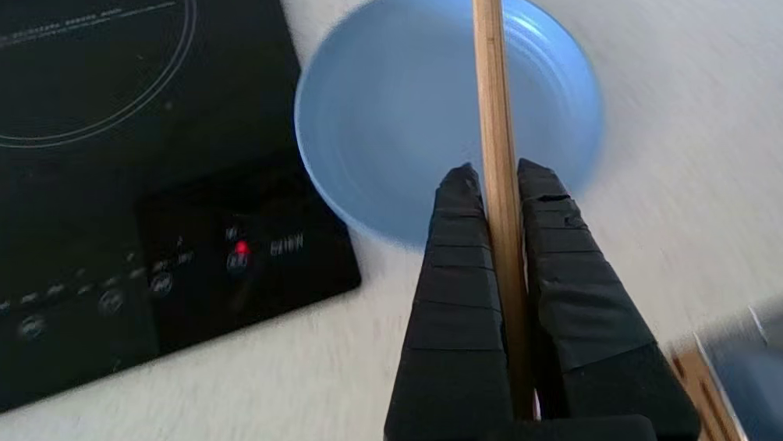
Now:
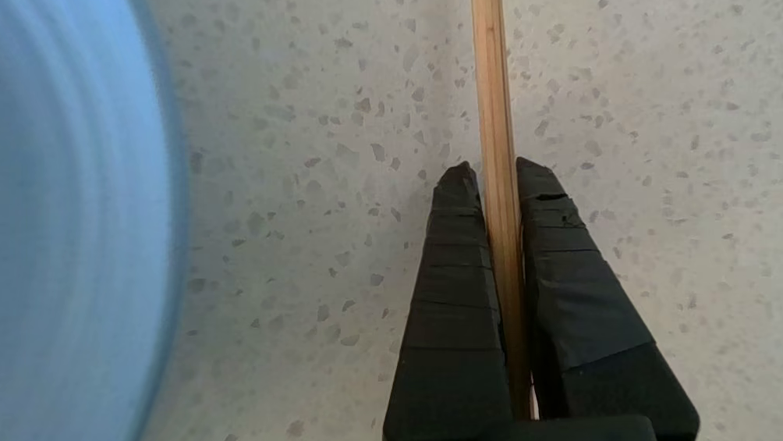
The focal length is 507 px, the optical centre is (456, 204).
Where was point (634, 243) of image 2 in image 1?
[752, 144]
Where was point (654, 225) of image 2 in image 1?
[761, 137]
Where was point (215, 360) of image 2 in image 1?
[595, 173]
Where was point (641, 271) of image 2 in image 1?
[757, 155]
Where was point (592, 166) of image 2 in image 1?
[727, 115]
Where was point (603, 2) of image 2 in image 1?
[724, 55]
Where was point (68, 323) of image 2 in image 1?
[563, 149]
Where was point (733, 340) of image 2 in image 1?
out of view
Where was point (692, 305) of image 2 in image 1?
out of view
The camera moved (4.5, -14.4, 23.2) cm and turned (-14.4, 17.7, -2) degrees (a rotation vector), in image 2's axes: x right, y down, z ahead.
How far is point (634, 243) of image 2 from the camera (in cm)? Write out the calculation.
Same point in image 1: (752, 144)
Lens distortion: small
Corrected for the turn = (752, 144) rotated by (14.4, -17.7, 2) degrees = (583, 30)
Parallax in y = 30 - 243 = -213 px
Pixels from centre = 30 - 204 = -174 px
Depth = (focal length × move down - pixels from centre × move ahead) / parallax = (507 × (-14.4) - (-174) × 23.2) / (-213) = (-7300.8 - (-4036.8)) / (-213) = -3264 / (-213) = 15.3 cm
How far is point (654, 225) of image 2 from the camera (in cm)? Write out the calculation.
Same point in image 1: (761, 137)
Lens distortion: small
Corrected for the turn = (761, 137) rotated by (14.4, -17.7, 2) degrees = (591, 24)
Parallax in y = 24 - 225 = -201 px
Pixels from centre = 24 - 204 = -180 px
Depth = (focal length × move down - pixels from centre × move ahead) / parallax = (507 × (-14.4) - (-180) × 23.2) / (-201) = (-7300.8 - (-4176)) / (-201) = -3124.8 / (-201) = 15.5 cm
